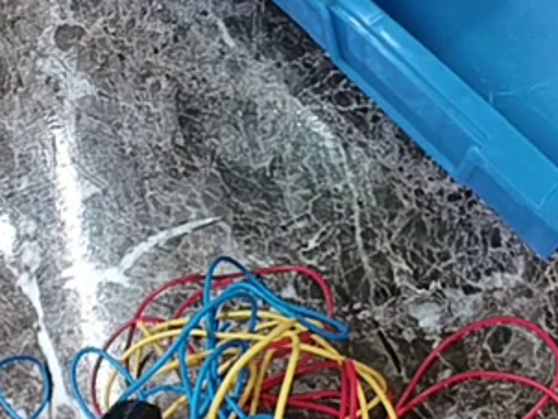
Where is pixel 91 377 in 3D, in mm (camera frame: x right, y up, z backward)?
(-74, -67, -238)

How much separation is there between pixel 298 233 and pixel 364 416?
0.275ft

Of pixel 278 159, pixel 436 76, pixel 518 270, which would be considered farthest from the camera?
pixel 278 159

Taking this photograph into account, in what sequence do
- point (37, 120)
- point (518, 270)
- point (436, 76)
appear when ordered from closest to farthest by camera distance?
point (436, 76), point (518, 270), point (37, 120)

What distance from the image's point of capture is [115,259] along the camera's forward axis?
0.252 m

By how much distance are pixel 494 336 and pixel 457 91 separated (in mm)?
92

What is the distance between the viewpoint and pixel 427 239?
23.5 centimetres

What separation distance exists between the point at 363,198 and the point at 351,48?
5.9 centimetres

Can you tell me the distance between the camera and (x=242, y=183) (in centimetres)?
25.4

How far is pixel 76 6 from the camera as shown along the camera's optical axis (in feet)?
0.981

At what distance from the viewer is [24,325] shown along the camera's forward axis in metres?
0.249

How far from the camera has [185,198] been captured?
0.840 feet

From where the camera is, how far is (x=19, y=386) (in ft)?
0.790

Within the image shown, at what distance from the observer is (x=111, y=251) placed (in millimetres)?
253

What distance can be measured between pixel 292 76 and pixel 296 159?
39mm

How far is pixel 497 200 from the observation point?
0.652 ft

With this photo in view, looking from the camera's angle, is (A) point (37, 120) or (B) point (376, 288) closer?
(B) point (376, 288)

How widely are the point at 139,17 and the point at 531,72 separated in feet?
0.599

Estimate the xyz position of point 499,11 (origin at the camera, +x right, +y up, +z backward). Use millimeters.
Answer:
(97, 87, -258)

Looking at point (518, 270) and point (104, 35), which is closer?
point (518, 270)

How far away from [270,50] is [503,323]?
0.495 ft

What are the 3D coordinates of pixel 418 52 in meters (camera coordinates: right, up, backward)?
(0.045, 0.051, -0.199)

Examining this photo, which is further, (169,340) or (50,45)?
(50,45)
